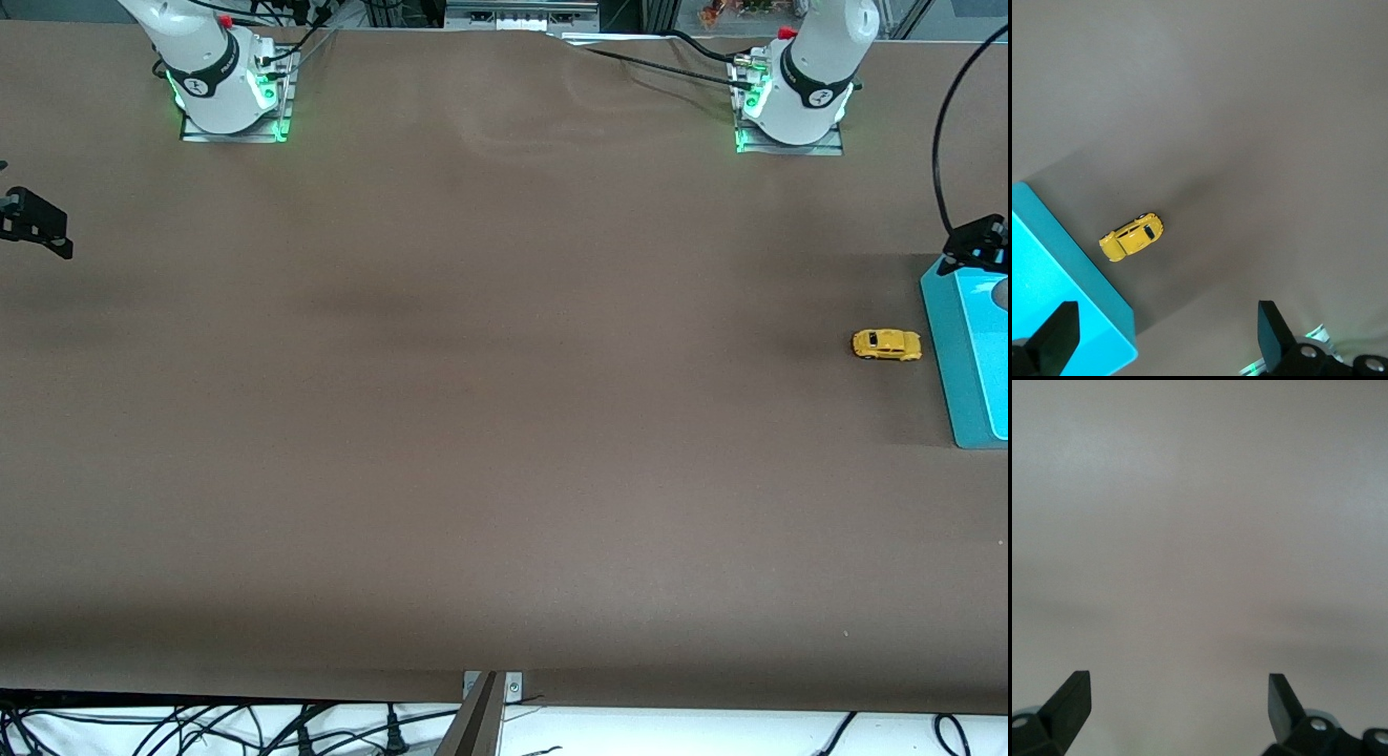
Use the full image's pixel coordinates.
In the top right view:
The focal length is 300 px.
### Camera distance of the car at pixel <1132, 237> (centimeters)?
47.4 cm

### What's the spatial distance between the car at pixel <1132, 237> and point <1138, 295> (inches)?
5.2 in

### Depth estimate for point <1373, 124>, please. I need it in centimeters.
53.1 cm

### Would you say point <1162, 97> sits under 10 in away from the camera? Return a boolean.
False

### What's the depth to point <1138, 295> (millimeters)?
538 mm

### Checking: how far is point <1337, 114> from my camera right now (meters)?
0.516 m

